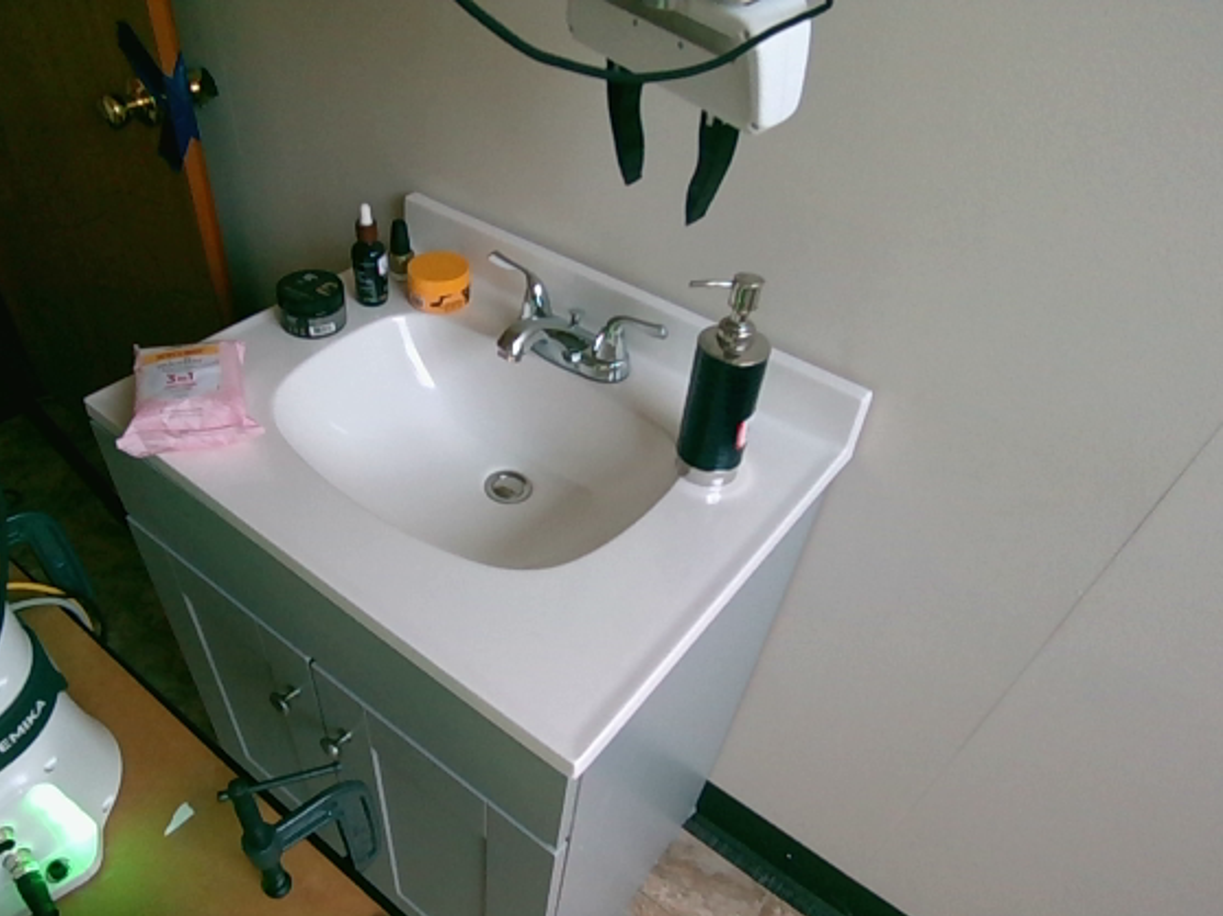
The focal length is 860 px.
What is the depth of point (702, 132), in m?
0.59
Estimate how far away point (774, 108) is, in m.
0.54
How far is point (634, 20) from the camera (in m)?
0.58
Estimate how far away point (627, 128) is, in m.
0.67
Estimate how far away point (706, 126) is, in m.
0.59
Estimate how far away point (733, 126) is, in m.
0.58
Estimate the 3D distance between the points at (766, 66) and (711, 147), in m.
0.09
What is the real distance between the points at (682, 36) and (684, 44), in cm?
0.5
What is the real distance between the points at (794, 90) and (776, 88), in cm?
1.8
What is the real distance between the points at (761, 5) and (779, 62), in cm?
3.3
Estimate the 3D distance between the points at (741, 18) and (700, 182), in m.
0.13
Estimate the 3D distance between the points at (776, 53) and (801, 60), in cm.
2.4
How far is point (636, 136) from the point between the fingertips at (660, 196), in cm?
5.0
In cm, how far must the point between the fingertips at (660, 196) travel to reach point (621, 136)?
5.4
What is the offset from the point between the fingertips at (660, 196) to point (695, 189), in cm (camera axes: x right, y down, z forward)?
1.7, 1.5, -5.2
